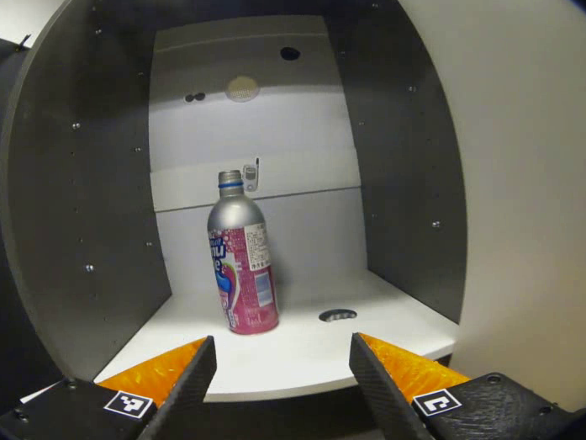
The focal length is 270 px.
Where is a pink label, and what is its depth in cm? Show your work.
Position in the image: (243, 262)
Edges: (217, 284), (271, 276)
Size in the image = √((271 - 217)² + (284 - 276)²) = 55 px
Real size ≈ 5.7 cm
Distance = focal length × real size / size in the image = 270 × 5.7 / 55 = 28.0 cm
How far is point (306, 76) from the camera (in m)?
0.42
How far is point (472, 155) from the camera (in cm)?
16.2
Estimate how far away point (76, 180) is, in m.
0.20
